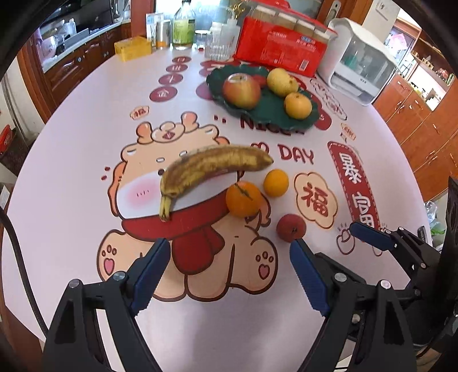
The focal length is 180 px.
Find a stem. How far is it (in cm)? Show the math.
Location: (243, 191)
Edge pixels: (235, 185), (252, 199)
Size in the image = √((252 − 235)² + (199 − 185)²) = 22 px
True size ≈ 2.3 cm
Depth = focal length × true size / size in the image = 180 × 2.3 / 22 = 18.8 cm
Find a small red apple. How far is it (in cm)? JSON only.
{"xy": [290, 229], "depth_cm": 17.8}
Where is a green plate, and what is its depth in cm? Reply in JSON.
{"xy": [259, 113], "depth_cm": 28.9}
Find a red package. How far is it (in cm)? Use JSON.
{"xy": [282, 47], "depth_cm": 36.3}
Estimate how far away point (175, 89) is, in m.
0.30
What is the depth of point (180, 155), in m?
0.23
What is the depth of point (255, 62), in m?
0.42
